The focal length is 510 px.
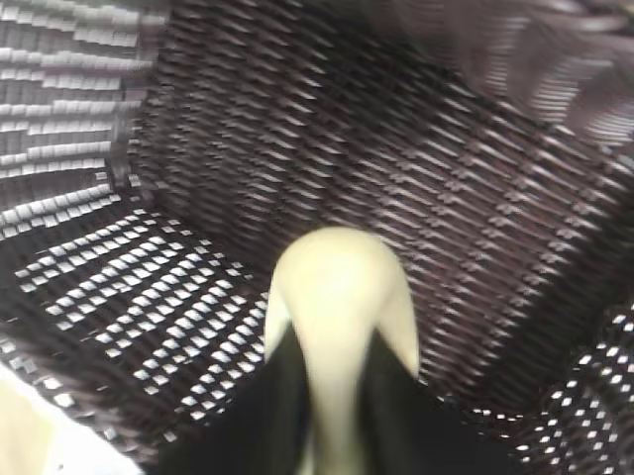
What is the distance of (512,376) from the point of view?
22.9 cm

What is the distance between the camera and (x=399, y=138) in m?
0.223

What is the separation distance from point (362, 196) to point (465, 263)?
0.055m

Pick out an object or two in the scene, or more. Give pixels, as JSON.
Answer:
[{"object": "pastry", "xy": [342, 292]}]

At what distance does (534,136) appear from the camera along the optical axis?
21.0 cm

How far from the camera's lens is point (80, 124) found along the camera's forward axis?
240 millimetres

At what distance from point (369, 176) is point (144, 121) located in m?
0.117

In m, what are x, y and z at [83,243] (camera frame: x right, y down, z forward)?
(-0.109, 0.008, 0.237)

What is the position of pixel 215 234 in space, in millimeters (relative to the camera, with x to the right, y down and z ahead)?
(-53, 4, 256)

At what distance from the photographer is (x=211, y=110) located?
244 millimetres

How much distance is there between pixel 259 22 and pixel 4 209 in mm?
138

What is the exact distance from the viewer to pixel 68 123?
0.771 ft

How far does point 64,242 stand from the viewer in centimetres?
23.2

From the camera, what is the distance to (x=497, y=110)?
0.212 meters

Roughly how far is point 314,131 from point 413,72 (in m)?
0.050
